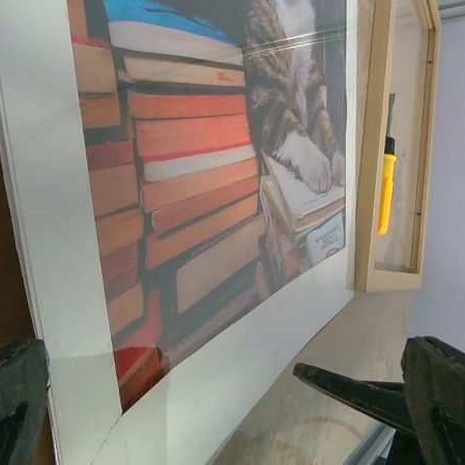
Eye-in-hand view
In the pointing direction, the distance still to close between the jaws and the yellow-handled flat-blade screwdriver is 13 inches.
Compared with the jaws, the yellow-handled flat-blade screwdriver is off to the right.
